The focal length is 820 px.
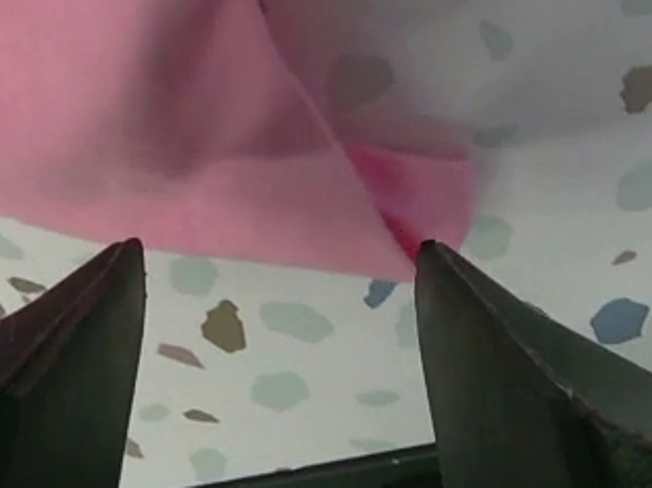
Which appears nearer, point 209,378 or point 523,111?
point 523,111

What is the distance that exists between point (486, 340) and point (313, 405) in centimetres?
13.9

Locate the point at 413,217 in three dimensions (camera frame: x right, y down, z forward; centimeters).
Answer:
(1.8, -0.6, 17.3)

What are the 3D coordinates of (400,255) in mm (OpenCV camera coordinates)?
(16, 2, 180)

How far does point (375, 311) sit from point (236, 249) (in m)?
0.040

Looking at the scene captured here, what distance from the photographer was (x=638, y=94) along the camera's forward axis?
0.150 m

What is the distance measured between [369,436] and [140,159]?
0.121 metres

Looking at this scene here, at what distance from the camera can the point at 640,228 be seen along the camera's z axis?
172mm

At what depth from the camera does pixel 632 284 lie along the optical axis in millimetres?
184

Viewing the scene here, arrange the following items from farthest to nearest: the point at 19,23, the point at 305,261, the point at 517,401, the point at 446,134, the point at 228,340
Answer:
the point at 228,340 → the point at 305,261 → the point at 446,134 → the point at 19,23 → the point at 517,401

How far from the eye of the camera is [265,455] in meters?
0.256

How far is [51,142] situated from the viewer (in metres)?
0.149

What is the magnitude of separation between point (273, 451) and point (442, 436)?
0.132 metres

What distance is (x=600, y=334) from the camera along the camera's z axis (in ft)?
0.643

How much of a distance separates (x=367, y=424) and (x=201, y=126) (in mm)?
116

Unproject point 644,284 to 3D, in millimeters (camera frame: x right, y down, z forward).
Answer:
(69, 8, 183)

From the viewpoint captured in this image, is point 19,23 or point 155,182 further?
point 155,182

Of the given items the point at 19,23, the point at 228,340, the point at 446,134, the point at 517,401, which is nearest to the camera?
the point at 517,401

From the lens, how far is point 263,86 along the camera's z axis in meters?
0.149

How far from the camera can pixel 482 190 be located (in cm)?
17.0

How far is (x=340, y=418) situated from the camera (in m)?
0.236

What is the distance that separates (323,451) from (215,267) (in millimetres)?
78

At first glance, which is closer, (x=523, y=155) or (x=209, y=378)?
(x=523, y=155)
